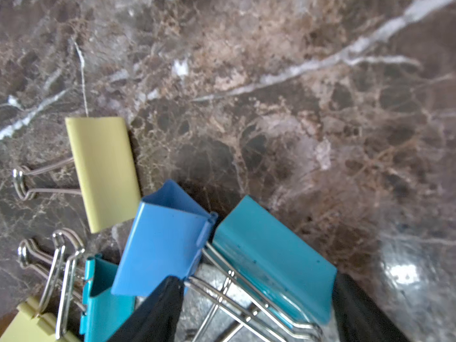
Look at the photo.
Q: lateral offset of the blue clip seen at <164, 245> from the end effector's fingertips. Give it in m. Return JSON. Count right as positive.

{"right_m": -0.040}

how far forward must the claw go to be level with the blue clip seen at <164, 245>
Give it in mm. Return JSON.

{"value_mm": 8}

